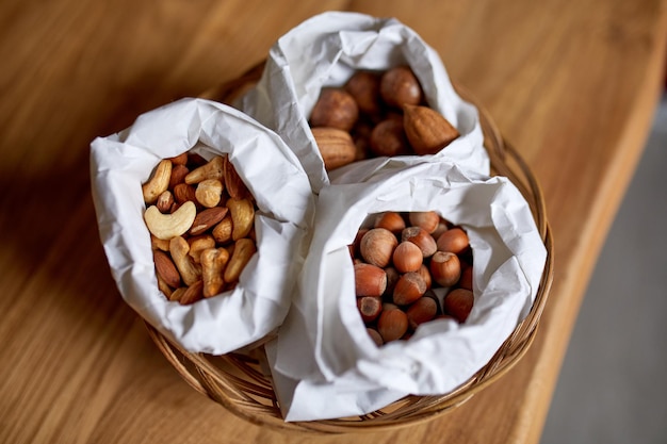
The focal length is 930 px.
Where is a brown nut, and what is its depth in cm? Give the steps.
Position in the image: (427, 129)
Edge pixels: (403, 111), (449, 144)
Apparent span = √((449 − 403)² + (144 − 111)²) = 57 px
True span ≈ 3.1 cm
Depth = focal length × true span ÷ apparent span = 930 × 3.1 ÷ 57 = 50.6 cm
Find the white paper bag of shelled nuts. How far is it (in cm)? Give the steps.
Position in the image: (436, 347)
Edge pixels: (280, 403), (517, 192)
Apparent span = √((517 − 280)² + (403 − 192)²) = 317 px
True span ≈ 15.6 cm
Depth = focal length × true span ÷ apparent span = 930 × 15.6 ÷ 317 = 45.8 cm
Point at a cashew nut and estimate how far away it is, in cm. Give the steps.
Position in the image: (171, 220)
Edge pixels: (146, 225), (196, 214)
Apparent span = √((196 − 146)² + (225 − 214)²) = 51 px
True span ≈ 2.6 cm
Depth = focal length × true span ÷ apparent span = 930 × 2.6 ÷ 51 = 47.4 cm
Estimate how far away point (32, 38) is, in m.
0.609
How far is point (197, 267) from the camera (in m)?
0.476
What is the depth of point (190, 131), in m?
0.481
